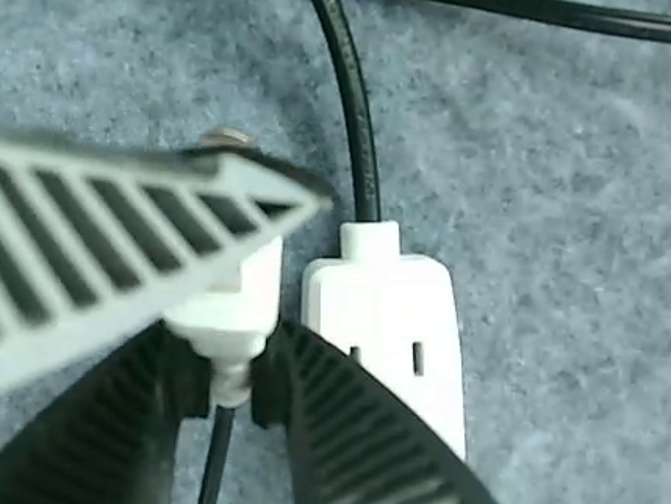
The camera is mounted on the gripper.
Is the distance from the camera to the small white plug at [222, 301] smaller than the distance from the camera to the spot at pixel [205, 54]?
Yes.
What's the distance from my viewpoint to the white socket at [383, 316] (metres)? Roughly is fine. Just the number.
0.14
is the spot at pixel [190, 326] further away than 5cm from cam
Yes.
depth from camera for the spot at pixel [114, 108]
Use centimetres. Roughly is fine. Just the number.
17
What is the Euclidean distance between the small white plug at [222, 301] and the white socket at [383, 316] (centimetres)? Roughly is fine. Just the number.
4
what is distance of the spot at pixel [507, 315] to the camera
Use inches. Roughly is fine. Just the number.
7
